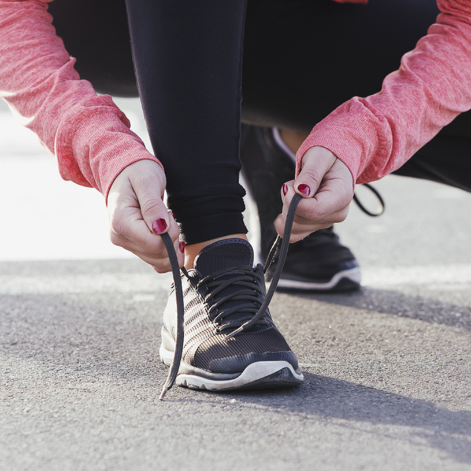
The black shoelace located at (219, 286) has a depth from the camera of 782 millimetres.
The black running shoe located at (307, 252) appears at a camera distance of 1103 millimetres.
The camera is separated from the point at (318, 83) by 1004 millimetres.
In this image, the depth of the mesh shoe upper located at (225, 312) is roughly 775 millimetres.
